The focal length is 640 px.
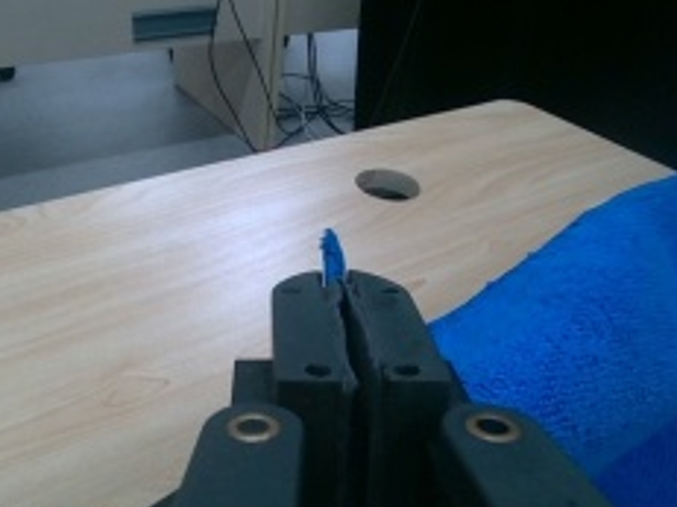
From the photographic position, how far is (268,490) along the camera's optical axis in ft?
0.196

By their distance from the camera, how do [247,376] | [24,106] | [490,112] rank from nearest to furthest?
[247,376] → [490,112] → [24,106]

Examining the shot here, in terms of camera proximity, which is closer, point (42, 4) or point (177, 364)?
point (177, 364)

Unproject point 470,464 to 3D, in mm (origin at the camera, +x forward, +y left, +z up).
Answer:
(66, -13, -22)

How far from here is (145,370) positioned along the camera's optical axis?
299 millimetres

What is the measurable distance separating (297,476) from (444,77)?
1.616 m

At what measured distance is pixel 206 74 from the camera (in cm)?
191.3

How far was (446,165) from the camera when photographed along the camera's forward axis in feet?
1.754

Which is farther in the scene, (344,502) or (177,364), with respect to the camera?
(177,364)

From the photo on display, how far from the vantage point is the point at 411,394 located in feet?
0.259

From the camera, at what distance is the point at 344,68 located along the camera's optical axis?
2.043m

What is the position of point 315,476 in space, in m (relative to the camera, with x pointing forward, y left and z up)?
(0.080, 0.003, -0.029)

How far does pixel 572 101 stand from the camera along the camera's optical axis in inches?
54.70

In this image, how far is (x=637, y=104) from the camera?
1.287 m

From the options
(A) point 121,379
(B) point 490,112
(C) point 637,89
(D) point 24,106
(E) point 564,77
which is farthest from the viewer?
(D) point 24,106

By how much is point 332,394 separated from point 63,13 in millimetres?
1499

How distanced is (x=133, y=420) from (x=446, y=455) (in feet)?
0.770

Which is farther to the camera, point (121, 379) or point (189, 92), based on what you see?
point (189, 92)

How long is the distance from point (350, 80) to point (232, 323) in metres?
1.789

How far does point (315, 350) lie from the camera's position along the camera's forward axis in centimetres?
8.7

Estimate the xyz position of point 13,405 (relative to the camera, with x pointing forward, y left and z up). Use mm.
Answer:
(270, 147, -69)

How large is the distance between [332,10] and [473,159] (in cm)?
134.7

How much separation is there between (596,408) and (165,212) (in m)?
0.330
